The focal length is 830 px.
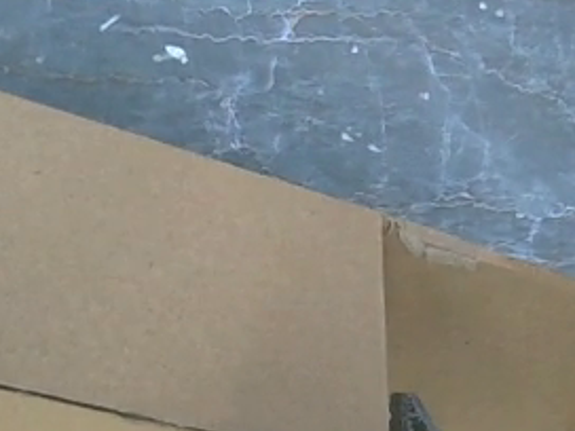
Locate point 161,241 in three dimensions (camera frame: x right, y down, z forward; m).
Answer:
(-0.018, 0.004, 0.125)

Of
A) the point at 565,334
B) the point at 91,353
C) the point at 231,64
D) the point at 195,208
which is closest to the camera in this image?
the point at 91,353

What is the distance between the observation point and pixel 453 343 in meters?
0.17

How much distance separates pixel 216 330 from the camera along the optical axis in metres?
0.12

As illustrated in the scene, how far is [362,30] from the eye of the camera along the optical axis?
1.005ft

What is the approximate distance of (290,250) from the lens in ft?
0.44

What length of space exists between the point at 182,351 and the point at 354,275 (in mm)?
35

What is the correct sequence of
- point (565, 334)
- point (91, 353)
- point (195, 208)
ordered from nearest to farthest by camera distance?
point (91, 353), point (195, 208), point (565, 334)

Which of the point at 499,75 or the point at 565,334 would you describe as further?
the point at 499,75

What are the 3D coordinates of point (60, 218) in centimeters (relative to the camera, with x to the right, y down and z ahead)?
(-3.2, 0.1, 12.2)

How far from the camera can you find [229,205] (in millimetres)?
137

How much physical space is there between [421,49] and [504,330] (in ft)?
0.53

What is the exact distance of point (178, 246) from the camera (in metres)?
0.13

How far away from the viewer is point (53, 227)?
0.12m

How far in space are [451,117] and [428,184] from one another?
0.03 meters

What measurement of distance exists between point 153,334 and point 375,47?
0.702 feet

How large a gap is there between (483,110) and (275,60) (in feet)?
0.26

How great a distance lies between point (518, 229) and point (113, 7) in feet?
0.53

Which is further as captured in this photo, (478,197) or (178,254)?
(478,197)

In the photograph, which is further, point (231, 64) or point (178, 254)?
point (231, 64)

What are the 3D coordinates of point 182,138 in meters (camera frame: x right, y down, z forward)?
(-0.034, -0.025, 0.287)

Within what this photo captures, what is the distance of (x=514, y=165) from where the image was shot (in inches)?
12.07

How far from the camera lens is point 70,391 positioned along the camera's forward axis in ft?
0.34
